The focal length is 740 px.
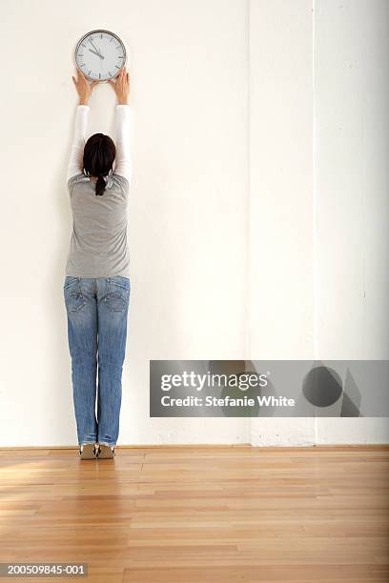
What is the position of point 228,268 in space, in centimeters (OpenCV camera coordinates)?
(19, -13, 409)

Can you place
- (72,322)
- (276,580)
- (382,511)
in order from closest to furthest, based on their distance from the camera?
(276,580), (382,511), (72,322)

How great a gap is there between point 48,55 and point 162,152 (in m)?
0.81

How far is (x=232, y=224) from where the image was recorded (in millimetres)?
4098

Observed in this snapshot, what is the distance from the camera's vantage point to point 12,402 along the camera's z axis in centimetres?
402

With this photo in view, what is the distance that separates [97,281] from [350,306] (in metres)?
1.43

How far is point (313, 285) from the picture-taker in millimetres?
4074

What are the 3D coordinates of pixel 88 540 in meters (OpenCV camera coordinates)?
(-0.35, 0.83, 2.46)

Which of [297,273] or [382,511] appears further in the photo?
[297,273]

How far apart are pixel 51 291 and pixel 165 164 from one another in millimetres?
940

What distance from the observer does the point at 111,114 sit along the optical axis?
4043 millimetres

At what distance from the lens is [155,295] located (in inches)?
161

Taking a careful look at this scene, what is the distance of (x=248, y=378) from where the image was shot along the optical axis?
13.4ft

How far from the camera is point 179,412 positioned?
4059 mm

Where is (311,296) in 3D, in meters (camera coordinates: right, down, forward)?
(0.64, 0.03, 4.07)

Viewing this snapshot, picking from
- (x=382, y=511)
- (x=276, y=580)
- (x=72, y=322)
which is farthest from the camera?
(x=72, y=322)

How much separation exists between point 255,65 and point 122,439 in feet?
7.17

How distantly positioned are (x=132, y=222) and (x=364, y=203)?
51.5 inches

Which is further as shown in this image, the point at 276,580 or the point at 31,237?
the point at 31,237

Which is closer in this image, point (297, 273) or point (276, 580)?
point (276, 580)

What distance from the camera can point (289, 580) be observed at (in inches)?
84.2

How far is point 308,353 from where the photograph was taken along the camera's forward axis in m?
4.06

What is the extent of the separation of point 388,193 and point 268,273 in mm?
773
